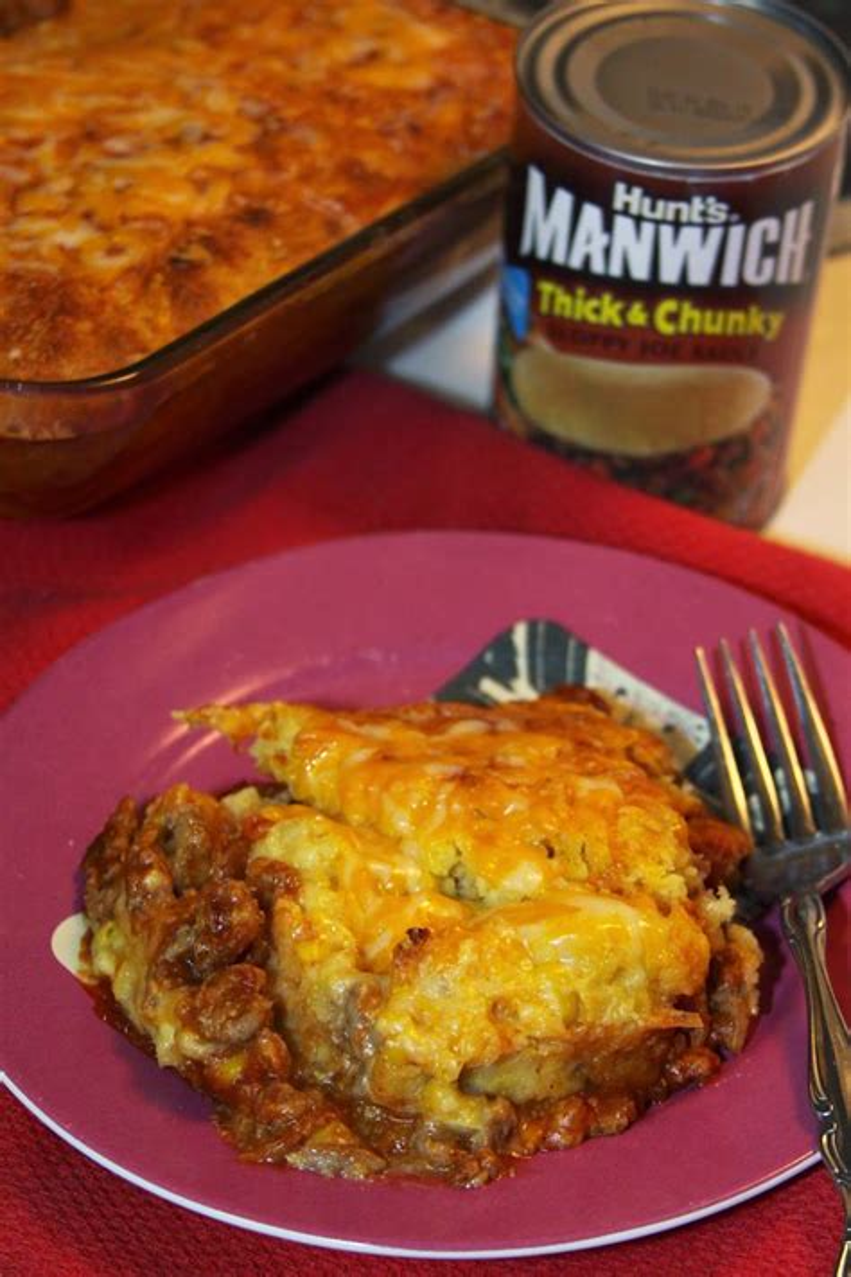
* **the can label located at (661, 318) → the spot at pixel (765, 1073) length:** 21.2 cm
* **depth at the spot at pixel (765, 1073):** 57.1 cm
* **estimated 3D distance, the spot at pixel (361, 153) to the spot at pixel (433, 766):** 21.9 cm
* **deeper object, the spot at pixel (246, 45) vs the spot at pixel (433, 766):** the spot at pixel (246, 45)
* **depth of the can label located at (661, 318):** 69.5 cm
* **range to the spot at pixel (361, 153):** 74.5 cm
